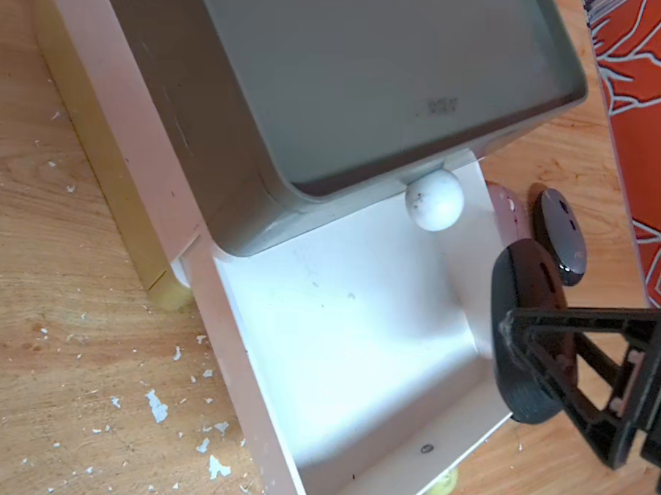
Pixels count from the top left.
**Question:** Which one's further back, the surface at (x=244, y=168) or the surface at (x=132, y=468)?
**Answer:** I'd go with the surface at (x=132, y=468).

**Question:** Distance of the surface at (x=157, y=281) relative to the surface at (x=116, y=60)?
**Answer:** About 0.123 m apart.

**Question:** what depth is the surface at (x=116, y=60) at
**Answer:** The camera is 0.233 m from the surface at (x=116, y=60).

